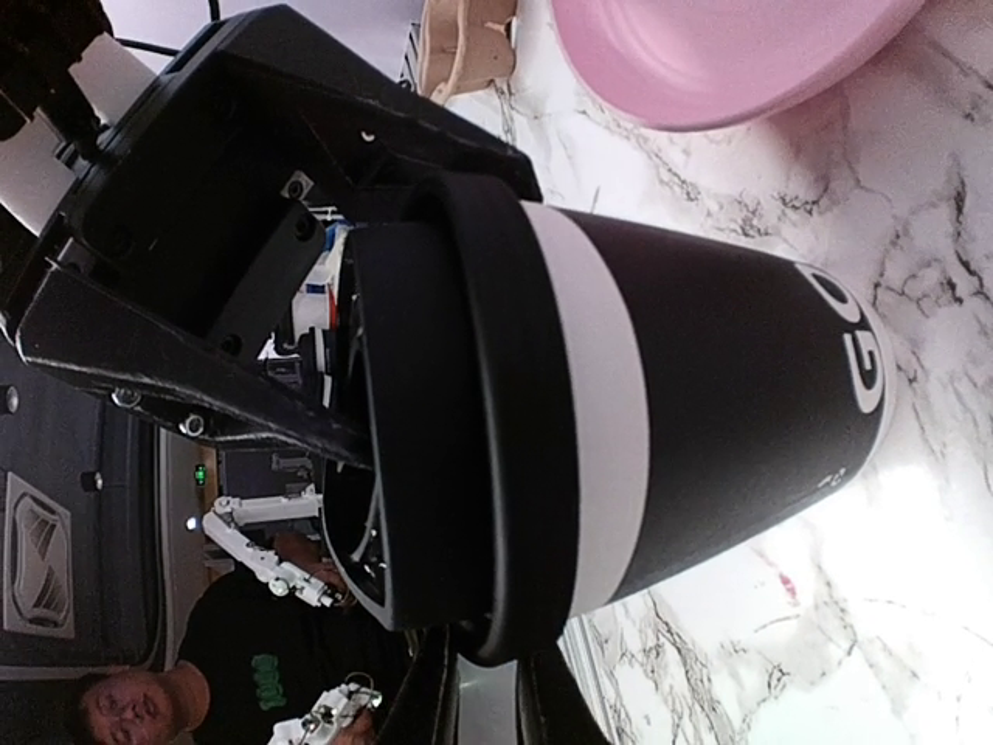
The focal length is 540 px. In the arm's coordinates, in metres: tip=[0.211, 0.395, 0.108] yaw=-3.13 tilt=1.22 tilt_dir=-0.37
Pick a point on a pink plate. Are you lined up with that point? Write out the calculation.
Pink plate: pixel (685, 65)
Where the gripper would land, going straight down: (816, 530)
Error right in the image ~ -0.047 m
Error up in the image ~ 0.151 m
Image right, in the arm's axes = (cos(yaw), sin(yaw)) = (cos(-3.13), sin(-3.13)) = (-1.000, -0.012)
Image up, in the arm's axes = (-sin(yaw), cos(yaw)) = (0.012, -1.000)
Move = error right * image right + error up * image up = -0.047 * (-1.000, -0.012) + 0.151 * (0.012, -1.000) = (0.049, -0.150) m
New position = tip + move = (0.211, 0.395) + (0.049, -0.150) = (0.260, 0.245) m
Length of the move = sqrt(0.049**2 + (-0.150)**2) = 0.158 m
Lined up (within 0.02 m)? 0.158 >= 0.02, so no
